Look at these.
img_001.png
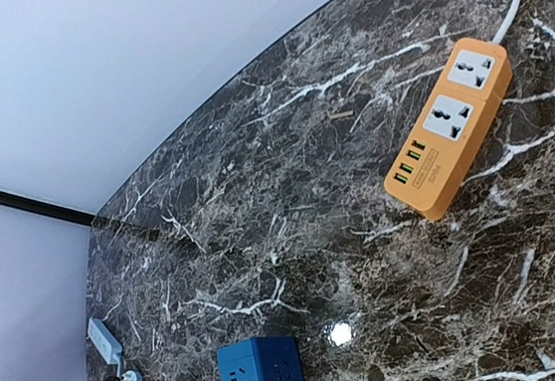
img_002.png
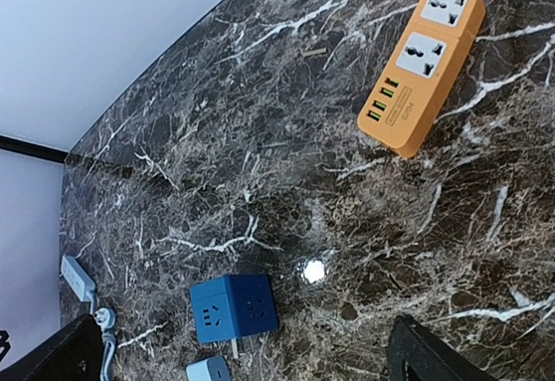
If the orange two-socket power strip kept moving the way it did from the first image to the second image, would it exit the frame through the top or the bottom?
The top.
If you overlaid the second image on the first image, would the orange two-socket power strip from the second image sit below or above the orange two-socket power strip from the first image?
Above.
